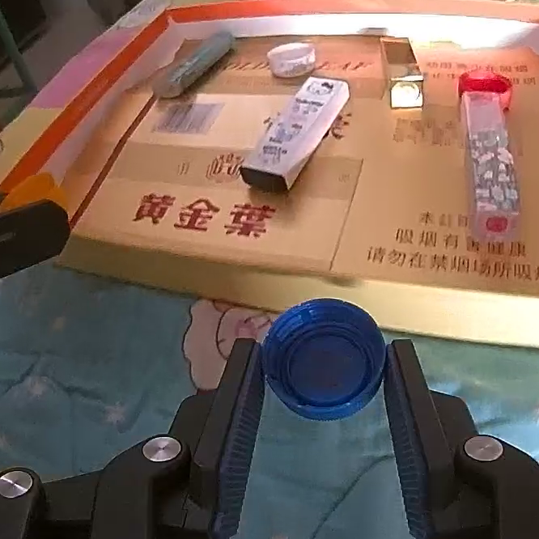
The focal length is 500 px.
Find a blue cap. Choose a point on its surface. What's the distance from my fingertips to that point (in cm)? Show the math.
Where the fingertips would meet: pixel (332, 361), depth ~ 12.9 cm
Blue cap: pixel (323, 368), depth ~ 11.9 cm
Ahead = object depth - fingertip depth = 11.9 - 12.9 = -1.0 cm
Right of the fingertips ~ -0.2 cm
Down from the fingertips ~ -0.1 cm
Distance = sqrt(ahead**2 + right**2 + down**2) = sqrt((-1.0)**2 + (-0.2)**2 + (-0.1)**2) = 1.0 cm
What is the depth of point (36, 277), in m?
0.23
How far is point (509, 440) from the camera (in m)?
0.15
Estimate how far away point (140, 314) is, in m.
0.20
